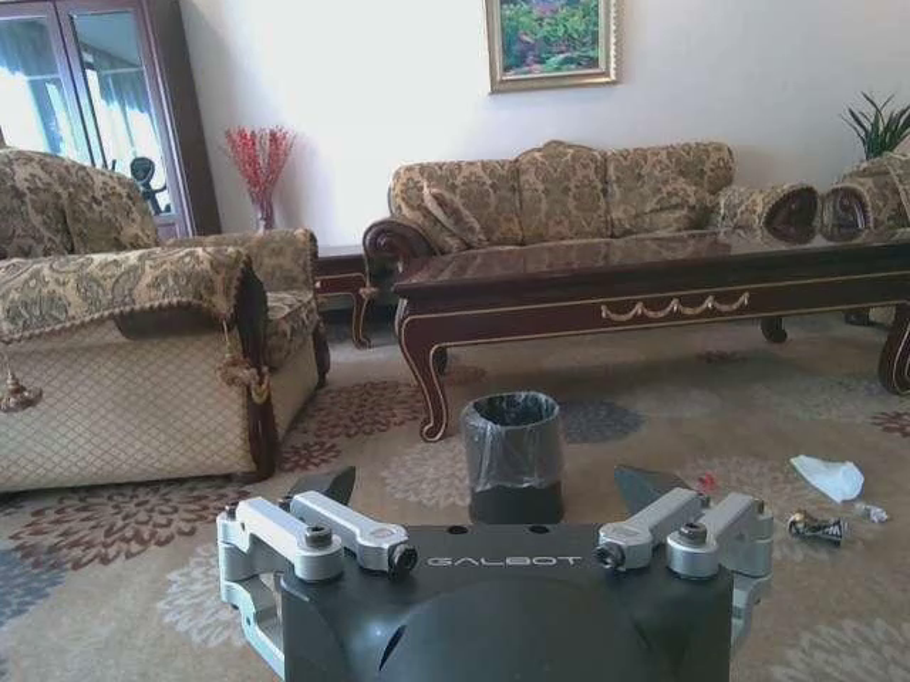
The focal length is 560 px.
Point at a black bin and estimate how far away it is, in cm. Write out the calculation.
Location: (514, 439)
Opposite edges: (468, 463), (561, 456)
Size in the image = √((561 - 468)² + (463 - 456)²) = 93 px
True size ≈ 20.5 cm
Distance = focal length · true size / size in the image = 560 · 20.5 / 93 = 123.4 cm
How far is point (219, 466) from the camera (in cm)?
152.7
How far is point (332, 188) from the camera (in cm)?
354.8
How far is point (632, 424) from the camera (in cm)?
177.2
